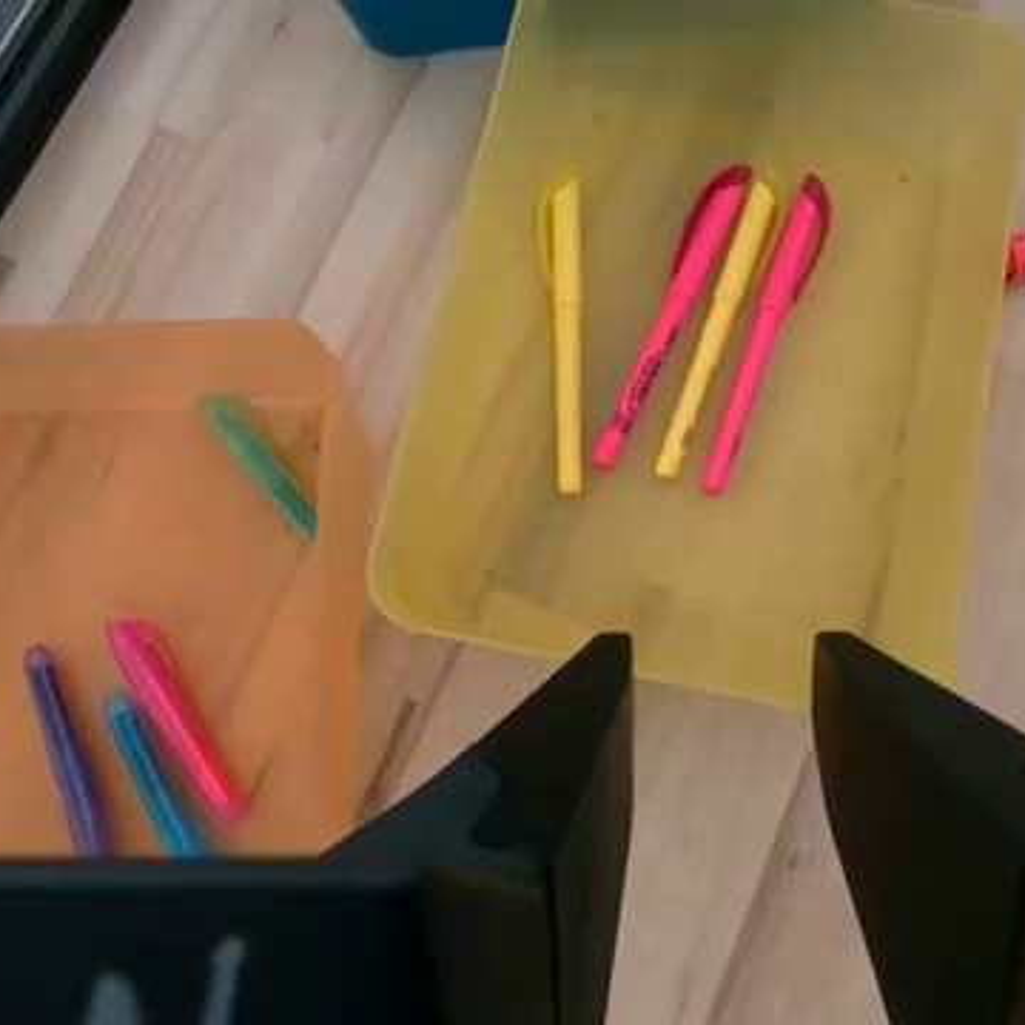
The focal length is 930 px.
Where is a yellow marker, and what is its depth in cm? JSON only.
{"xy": [559, 214], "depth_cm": 37.3}
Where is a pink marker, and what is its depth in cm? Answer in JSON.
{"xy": [804, 237], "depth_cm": 37.2}
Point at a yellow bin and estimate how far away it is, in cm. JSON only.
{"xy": [855, 89], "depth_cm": 39.6}
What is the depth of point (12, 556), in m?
0.355
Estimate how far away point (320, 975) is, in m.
0.035
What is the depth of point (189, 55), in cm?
39.6
